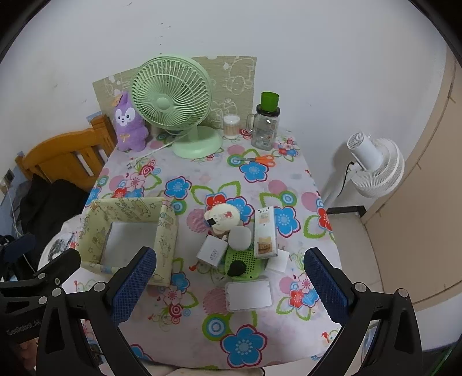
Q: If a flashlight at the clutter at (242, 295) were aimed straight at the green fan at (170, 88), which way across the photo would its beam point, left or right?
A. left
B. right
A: A.
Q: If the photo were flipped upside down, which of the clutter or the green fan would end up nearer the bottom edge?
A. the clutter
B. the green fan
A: B.
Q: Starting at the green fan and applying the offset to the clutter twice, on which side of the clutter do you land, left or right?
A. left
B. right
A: B.
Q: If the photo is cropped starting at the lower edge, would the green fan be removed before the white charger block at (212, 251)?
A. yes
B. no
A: B.
